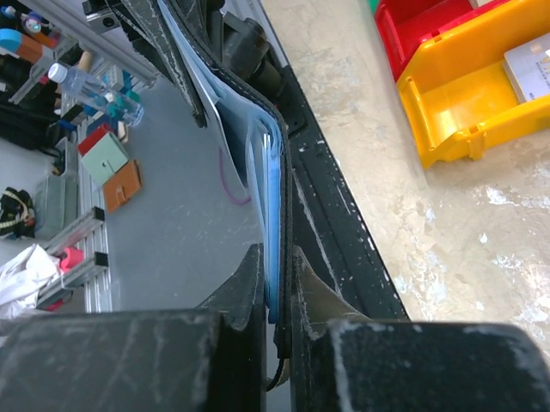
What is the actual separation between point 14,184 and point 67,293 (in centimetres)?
221.8

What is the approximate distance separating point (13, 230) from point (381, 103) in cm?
255.8

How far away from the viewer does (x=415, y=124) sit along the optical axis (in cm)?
38.8

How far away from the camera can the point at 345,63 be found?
0.505 metres

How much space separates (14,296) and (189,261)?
512 mm

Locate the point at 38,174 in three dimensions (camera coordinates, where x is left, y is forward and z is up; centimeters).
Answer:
(187.6, 257.2, 28.2)

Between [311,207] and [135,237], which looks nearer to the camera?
[311,207]

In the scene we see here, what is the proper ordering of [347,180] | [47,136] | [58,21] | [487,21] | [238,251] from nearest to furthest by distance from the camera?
[487,21]
[347,180]
[238,251]
[58,21]
[47,136]

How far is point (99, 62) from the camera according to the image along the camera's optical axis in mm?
1017

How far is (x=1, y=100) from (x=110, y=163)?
3.593 feet

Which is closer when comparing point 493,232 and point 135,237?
point 493,232

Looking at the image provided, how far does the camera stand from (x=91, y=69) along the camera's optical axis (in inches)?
41.17

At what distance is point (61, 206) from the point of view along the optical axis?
2.414 m

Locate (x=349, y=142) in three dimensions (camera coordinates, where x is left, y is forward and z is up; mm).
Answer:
(-94, 471, 97)

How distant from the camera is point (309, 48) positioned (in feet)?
1.806

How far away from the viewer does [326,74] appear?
20.50 inches

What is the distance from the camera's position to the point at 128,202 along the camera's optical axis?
2.301ft
